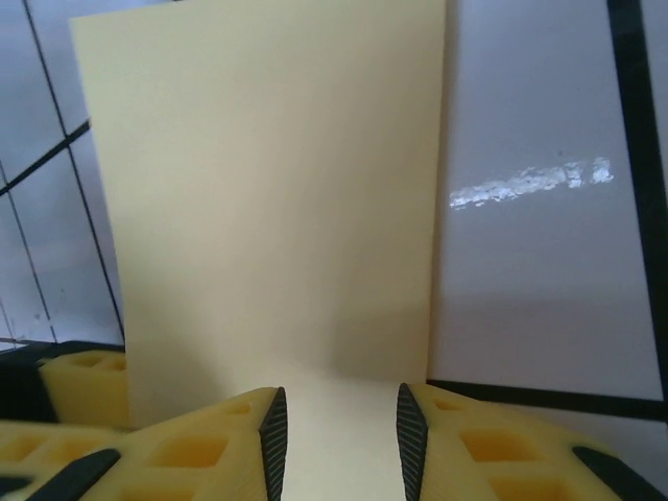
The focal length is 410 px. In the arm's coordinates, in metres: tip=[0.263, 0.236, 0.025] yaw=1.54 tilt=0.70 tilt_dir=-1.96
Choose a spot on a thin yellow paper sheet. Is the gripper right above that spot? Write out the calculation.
Thin yellow paper sheet: pixel (265, 129)
Where the gripper would land: (377, 380)
Gap right in the image ≈ -0.033 m
Gap up in the image ≈ 0.062 m
Image right, in the arm's axes = (cos(yaw), sin(yaw)) = (cos(1.54), sin(1.54)) = (0.031, 1.000)
Image up, in the arm's axes = (-sin(yaw), cos(yaw)) = (-1.000, 0.031)
Move = gap right × image right + gap up × image up = -0.033 × (0.031, 1.000) + 0.062 × (-1.000, 0.031) = (-0.063, -0.031) m
Goal = tip + move = (0.263, 0.236) + (-0.063, -0.031) = (0.200, 0.205) m
Distance to move = √((-0.063)² + (-0.031)²) = 0.070 m
Lined up (within 0.02 m)? 0.070 ≥ 0.02, so no
